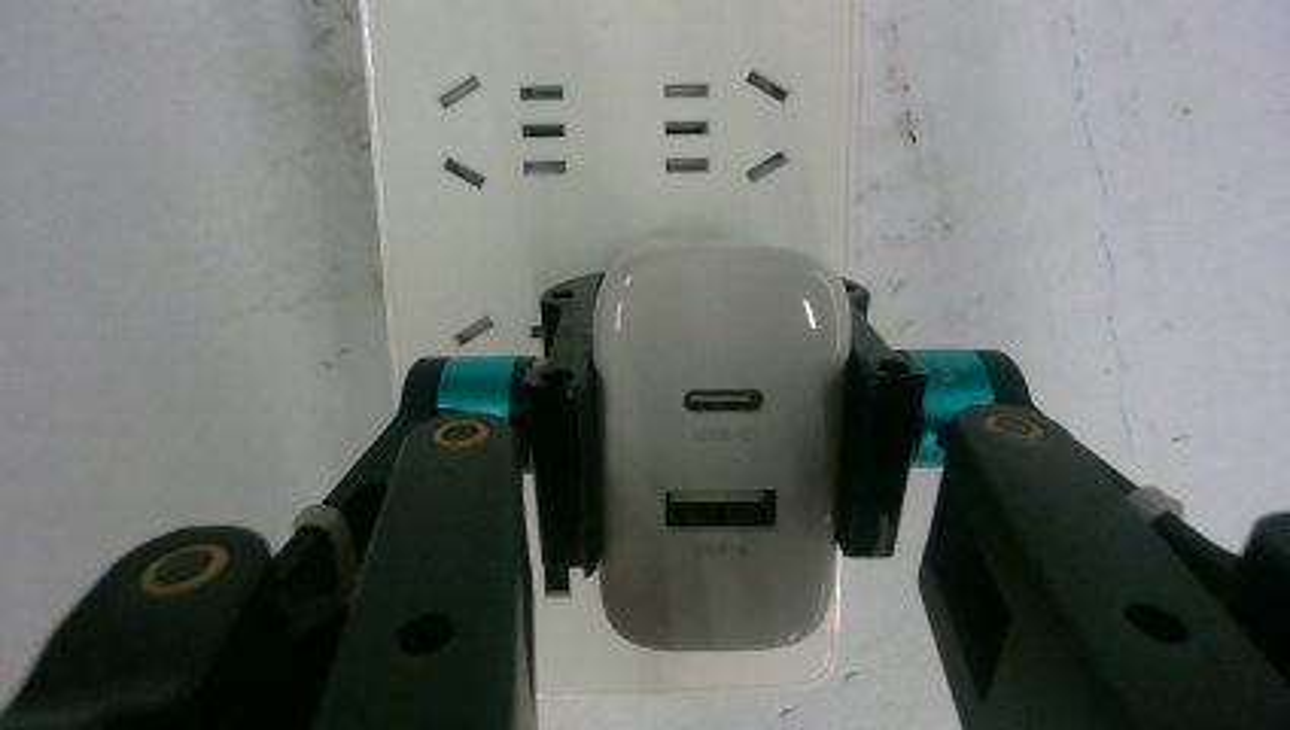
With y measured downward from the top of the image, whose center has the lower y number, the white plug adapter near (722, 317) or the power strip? The power strip.
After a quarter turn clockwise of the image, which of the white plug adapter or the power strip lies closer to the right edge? The power strip.
